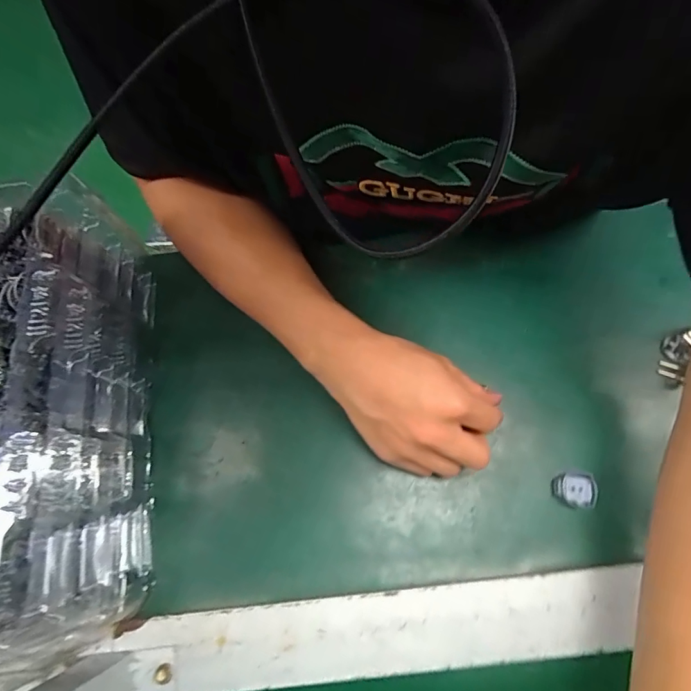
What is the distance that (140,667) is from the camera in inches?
11.80

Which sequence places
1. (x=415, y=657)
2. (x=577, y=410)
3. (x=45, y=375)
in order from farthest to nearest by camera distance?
(x=577, y=410)
(x=415, y=657)
(x=45, y=375)

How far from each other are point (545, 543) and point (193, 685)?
0.26 metres

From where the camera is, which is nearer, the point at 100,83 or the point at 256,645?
the point at 100,83

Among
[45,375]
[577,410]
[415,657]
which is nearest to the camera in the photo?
[45,375]

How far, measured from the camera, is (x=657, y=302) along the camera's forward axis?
0.39 m

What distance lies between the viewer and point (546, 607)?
307mm

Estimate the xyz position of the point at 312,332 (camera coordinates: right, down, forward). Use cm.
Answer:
(-2.3, -0.9, 31.1)

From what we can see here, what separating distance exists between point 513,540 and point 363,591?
0.378ft

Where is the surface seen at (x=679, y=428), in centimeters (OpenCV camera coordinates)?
(20.1, 5.0, 26.5)

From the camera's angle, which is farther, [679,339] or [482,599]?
[679,339]

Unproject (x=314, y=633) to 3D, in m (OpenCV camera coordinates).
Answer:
(-0.021, 0.199, 0.305)

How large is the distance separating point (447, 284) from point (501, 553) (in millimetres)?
221

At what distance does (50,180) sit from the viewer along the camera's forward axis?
0.22 meters

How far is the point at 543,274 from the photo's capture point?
38.8 cm

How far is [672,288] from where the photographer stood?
1.289 feet

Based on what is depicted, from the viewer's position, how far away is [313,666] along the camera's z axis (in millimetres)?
298

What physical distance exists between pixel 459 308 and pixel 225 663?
32.1cm

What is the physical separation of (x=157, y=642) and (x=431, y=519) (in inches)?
8.20

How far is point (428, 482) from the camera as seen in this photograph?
0.34 metres

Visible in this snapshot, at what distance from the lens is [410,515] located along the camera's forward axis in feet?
1.08

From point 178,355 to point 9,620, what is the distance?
20.7 cm

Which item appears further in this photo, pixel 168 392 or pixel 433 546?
pixel 168 392
